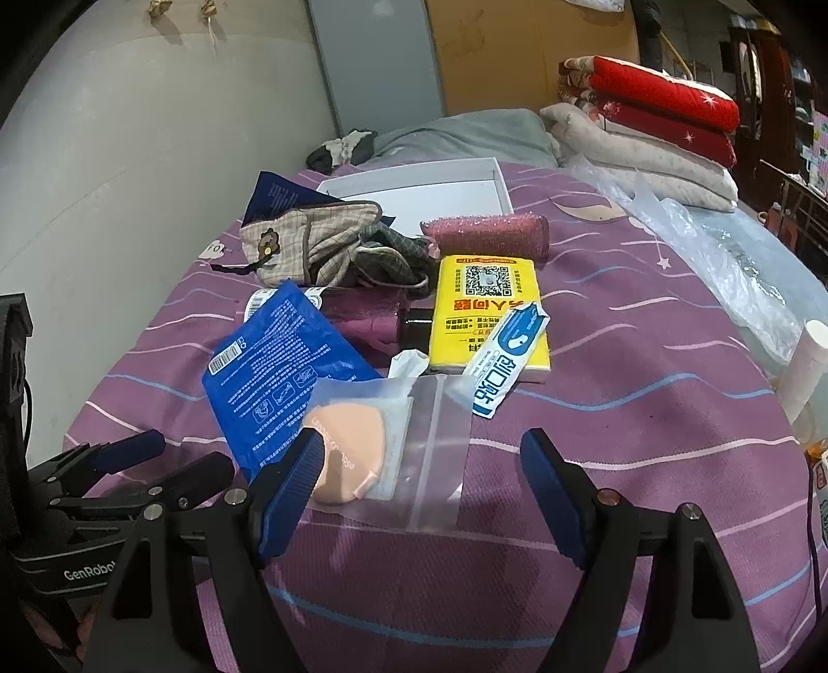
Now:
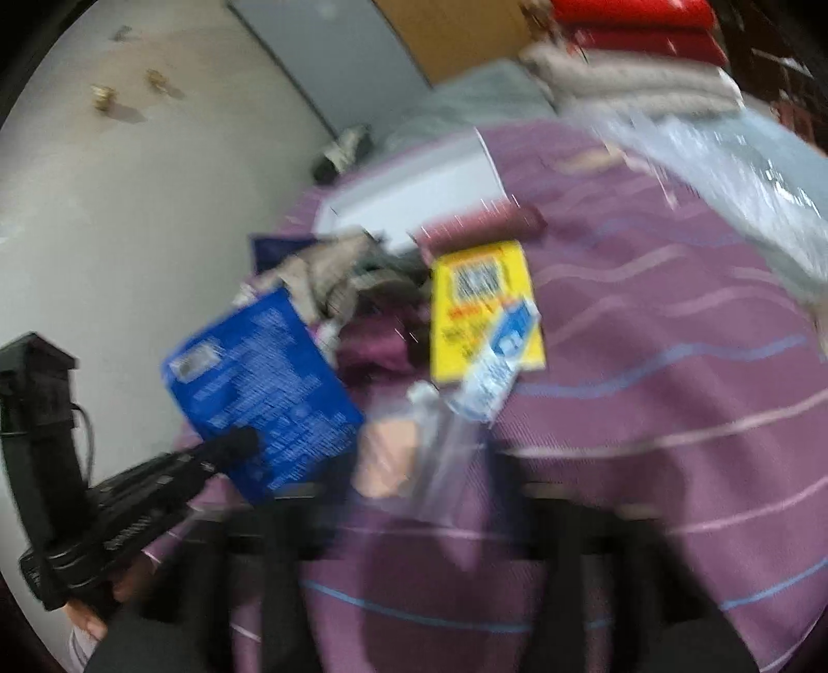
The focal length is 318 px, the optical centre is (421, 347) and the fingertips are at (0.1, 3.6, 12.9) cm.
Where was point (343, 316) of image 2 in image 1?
[331, 284]
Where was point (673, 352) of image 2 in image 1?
[675, 378]
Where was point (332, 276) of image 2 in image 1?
[331, 238]
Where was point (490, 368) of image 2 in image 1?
[495, 362]
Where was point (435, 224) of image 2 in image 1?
[448, 217]
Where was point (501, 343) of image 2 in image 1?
[508, 340]
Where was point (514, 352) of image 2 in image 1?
[521, 351]
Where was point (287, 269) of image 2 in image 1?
[283, 221]
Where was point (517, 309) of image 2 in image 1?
[527, 311]
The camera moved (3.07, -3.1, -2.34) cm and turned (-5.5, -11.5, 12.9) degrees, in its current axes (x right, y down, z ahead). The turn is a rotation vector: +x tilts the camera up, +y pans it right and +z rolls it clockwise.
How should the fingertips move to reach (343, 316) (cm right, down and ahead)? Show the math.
In image 1: (331, 284)
Lens distortion: small
Corrected for the turn = (331, 284) rotated by (5.5, 11.5, -12.9) degrees = (381, 269)
Parallax in y = 269 - 316 = -47 px
Pixels from centre = 269 - 347 = -78 px
Depth = (focal length × move down - pixels from centre × move ahead) / parallax = (318 × (-3.1) - (-78) × (-2.34)) / (-47) = (-985.8 - 182.52) / (-47) = -1168.32 / (-47) = 24.9 cm
Right of the camera ≈ -6.3 cm
Down from the camera ≈ -2.5 cm
From the fingertips = (right, down, depth) - fingertips = (-6.3, -2.5, 24.9) - (0.1, 3.6, 12.9) = (-6.4, -6.1, 12.0) cm
Is that point where the fingertips would close? no
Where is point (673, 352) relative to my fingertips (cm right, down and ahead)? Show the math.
In image 1: (675, 378)
Lens distortion: too large to triangulate
Depth ≈ 12.4 cm
Right of the camera ≈ 12.8 cm
Down from the camera ≈ 0.3 cm
From the fingertips = (right, down, depth) - fingertips = (12.8, 0.3, 12.4) - (0.1, 3.6, 12.9) = (12.7, -3.3, -0.5) cm
Is that point where the fingertips would close? no
